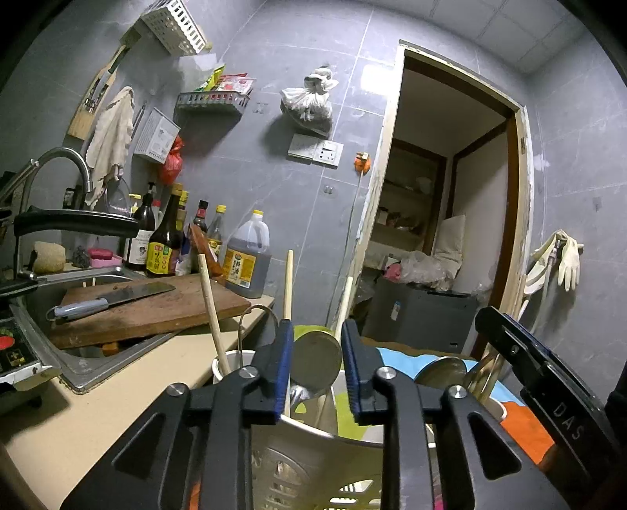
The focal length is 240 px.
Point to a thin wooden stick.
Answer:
(289, 290)

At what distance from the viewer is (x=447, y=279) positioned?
1.224 m

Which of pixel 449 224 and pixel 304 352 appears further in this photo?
pixel 449 224

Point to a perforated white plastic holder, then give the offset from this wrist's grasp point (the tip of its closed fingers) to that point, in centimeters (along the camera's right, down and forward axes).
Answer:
(313, 466), offset (0.0, 5.5, -5.1)

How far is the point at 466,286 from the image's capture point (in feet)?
4.447

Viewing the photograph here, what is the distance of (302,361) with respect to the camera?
5.39 inches

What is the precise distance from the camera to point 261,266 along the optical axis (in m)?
0.685

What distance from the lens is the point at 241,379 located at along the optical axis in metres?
0.074

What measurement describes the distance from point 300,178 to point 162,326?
0.607 meters

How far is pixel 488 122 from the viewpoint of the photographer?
3.824ft

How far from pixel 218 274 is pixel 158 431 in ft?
2.017

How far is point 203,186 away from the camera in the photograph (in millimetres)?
748

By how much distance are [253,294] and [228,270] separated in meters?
0.103

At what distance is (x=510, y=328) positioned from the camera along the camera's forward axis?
10.2 cm

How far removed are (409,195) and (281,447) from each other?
7.389ft

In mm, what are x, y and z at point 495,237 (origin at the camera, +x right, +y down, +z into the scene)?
(1063, -164, 1121)

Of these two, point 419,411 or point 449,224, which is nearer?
point 419,411

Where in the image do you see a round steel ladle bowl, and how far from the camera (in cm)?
(316, 362), 13.6 cm

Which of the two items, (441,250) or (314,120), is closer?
(314,120)

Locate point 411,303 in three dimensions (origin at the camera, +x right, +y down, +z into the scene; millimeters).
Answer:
(482, 192, 1127)
